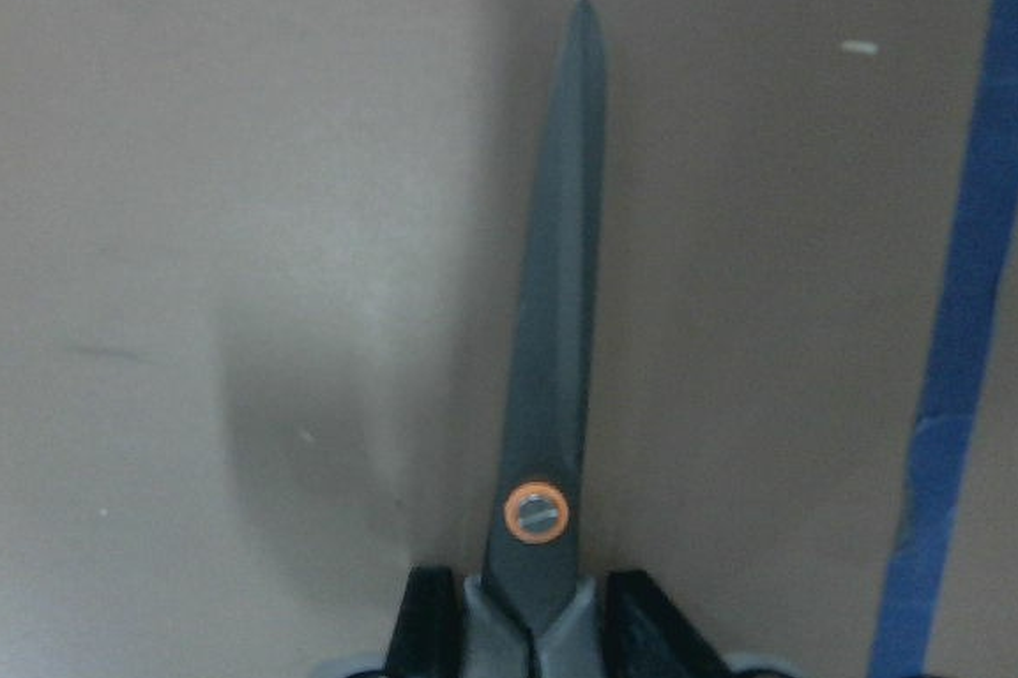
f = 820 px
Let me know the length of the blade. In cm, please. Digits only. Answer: 10.0
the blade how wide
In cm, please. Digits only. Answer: 1.2
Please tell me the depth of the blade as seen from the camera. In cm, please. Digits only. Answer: 14.0
